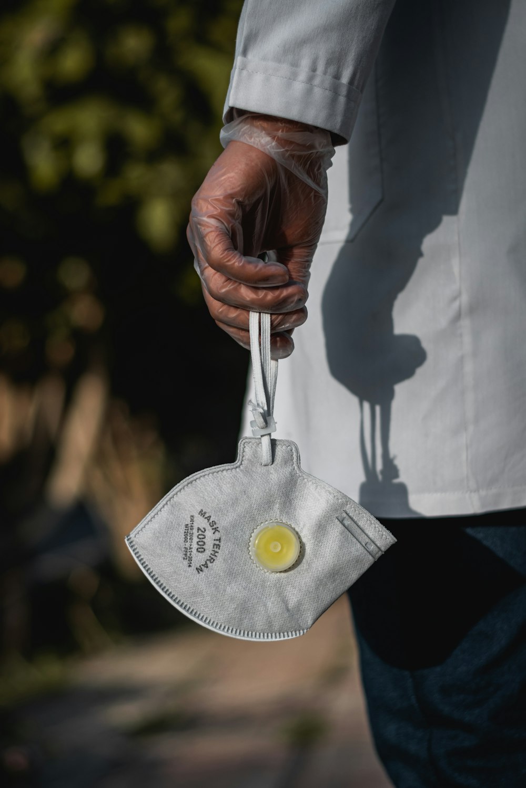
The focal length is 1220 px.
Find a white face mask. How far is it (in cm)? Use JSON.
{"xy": [256, 532], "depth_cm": 71.2}
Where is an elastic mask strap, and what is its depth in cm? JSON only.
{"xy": [262, 383], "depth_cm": 71.2}
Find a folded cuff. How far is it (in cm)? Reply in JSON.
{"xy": [292, 96], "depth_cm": 69.4}
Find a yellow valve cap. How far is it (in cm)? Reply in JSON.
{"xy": [274, 546], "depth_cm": 71.1}
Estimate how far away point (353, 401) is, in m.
0.81
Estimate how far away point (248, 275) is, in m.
0.68
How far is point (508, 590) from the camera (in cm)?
78.1
